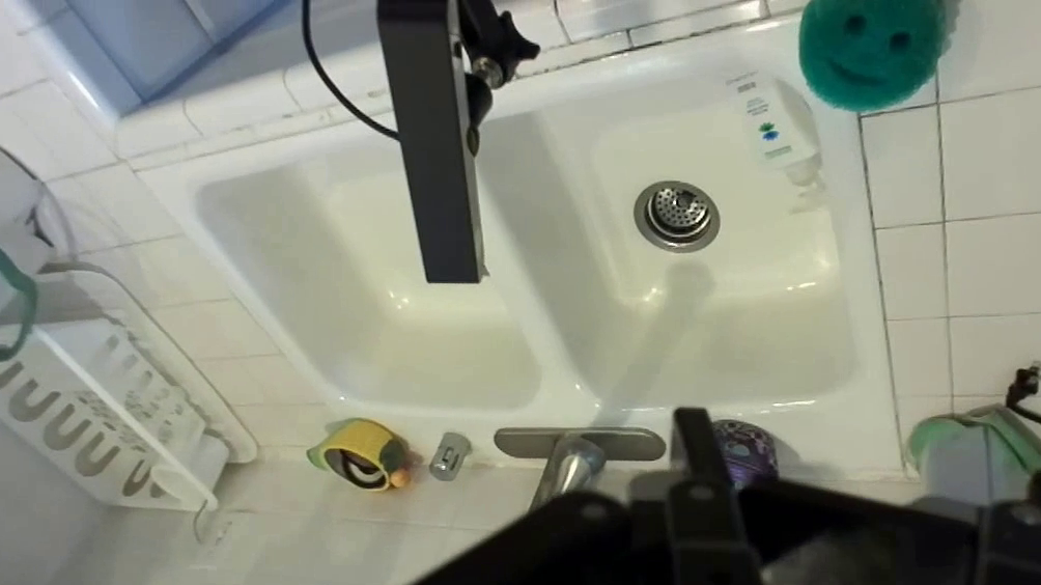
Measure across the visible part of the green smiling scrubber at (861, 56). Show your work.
Actual span: about 9.5 cm
Edge pixels: (798, 56), (939, 56)
Span in the image = 939 - 798 = 141 px
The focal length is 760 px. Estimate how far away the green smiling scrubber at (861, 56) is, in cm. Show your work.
Depth = focal length * actual span / span in the image = 760 * 9.5 / 141 = 51.2 cm
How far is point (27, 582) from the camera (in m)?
1.381
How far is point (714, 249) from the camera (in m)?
1.021
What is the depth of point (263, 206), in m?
1.053
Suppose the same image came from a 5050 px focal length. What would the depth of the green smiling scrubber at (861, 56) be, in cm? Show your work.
Depth = focal length * actual span / span in the image = 5050 * 9.5 / 141 = 340.2 cm
